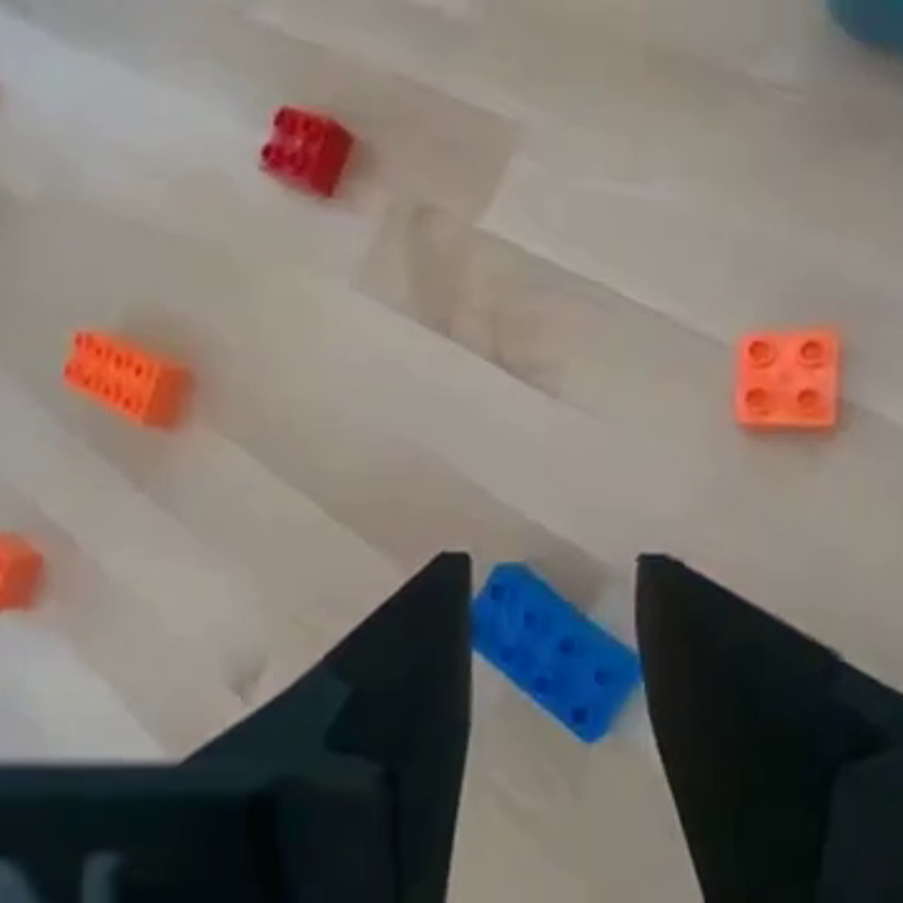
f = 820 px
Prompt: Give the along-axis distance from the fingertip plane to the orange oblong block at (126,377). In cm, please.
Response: I'd say 29.4 cm.

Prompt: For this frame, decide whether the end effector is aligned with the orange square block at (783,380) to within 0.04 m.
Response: no

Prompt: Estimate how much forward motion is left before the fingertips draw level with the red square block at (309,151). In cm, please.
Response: 29.9 cm ahead.

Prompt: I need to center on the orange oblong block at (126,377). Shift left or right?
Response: Easy: left.

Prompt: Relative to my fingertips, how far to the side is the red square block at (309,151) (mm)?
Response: Around 88 mm left.

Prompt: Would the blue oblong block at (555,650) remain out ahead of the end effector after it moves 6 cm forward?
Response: yes

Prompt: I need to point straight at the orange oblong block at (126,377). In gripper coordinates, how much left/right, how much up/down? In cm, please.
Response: Go 18.6 cm left and 5.2 cm down.

